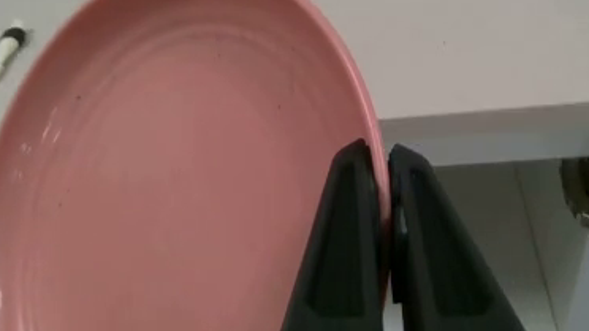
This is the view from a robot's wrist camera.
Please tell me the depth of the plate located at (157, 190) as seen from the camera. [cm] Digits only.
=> 18.1
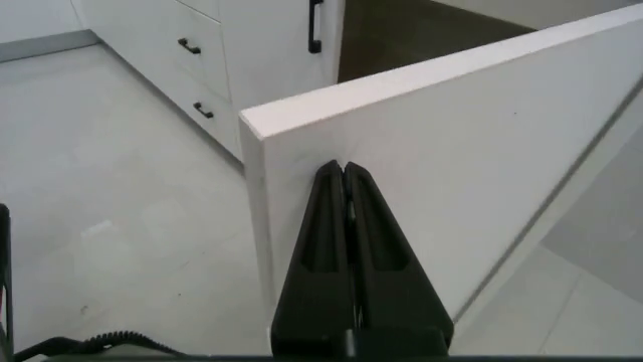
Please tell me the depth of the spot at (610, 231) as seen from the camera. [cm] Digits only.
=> 88.1
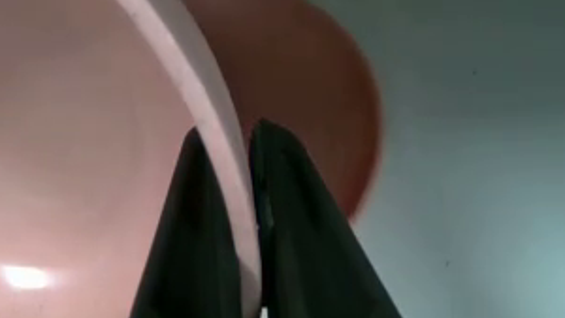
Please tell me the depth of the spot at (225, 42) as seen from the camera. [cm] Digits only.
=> 24.9
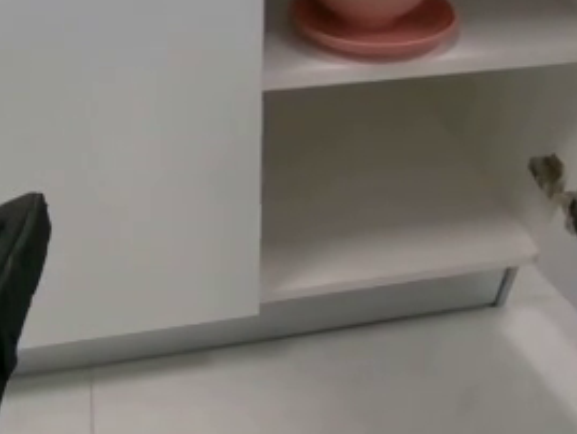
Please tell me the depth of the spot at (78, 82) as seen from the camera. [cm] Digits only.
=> 60.8
